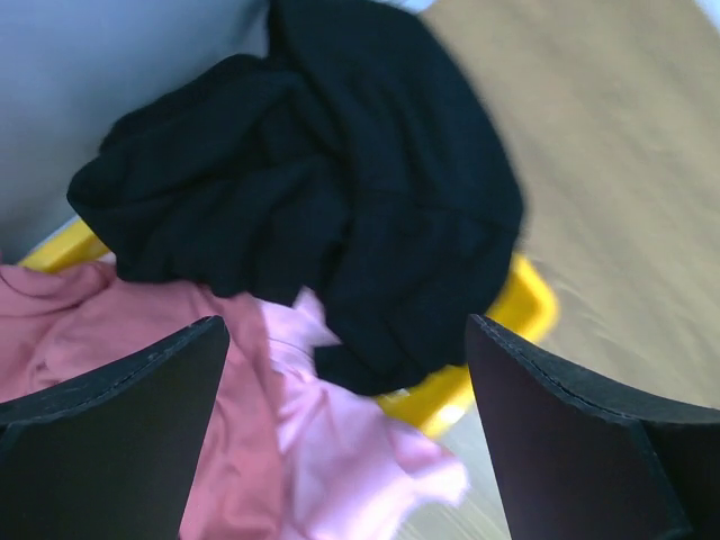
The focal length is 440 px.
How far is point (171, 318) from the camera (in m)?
0.257
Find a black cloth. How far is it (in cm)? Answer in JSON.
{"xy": [335, 165], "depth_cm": 23.8}
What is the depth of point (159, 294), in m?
0.261
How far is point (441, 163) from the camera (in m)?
0.247
